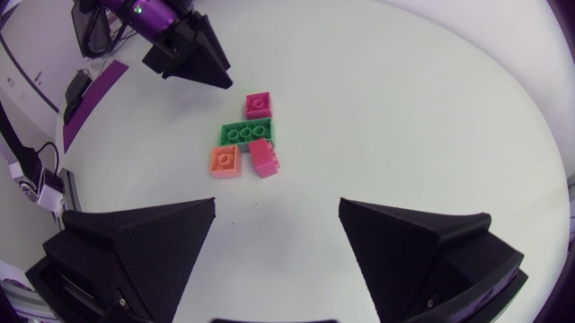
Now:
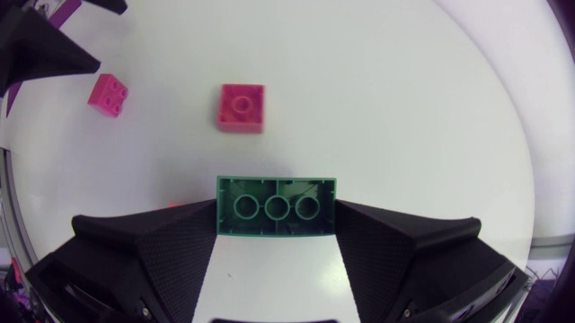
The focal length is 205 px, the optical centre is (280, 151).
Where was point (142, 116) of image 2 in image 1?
[200, 124]
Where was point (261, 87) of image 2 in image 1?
[268, 92]
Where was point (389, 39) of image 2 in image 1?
[351, 50]
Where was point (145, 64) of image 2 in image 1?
[198, 98]
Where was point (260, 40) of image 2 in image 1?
[266, 74]
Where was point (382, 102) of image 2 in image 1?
[348, 88]
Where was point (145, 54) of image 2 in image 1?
[197, 93]
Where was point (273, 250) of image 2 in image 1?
[286, 181]
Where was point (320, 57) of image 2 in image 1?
[303, 74]
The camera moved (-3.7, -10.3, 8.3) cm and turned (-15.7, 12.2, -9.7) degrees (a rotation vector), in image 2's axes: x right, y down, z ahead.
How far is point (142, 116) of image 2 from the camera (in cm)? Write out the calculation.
Same point in image 1: (200, 124)
Lens distortion: too large to triangulate
Depth by eye ≈ 14.9 cm
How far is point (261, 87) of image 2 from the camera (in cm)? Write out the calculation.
Same point in image 1: (268, 92)
Lens distortion: small
Corrected for the turn = (268, 92) rotated by (15.7, -12.2, 9.7) degrees = (236, 15)
Disparity in y = 15 - 87 = -72 px
Pixels from centre = 15 - 151 = -136 px
Depth = (focal length · move down - pixels from centre · move ahead) / disparity = (205 · (-10.3) - (-136) · 8.3) / (-72) = (-2111.5 - (-1128.8)) / (-72) = -982.7 / (-72) = 13.6 cm
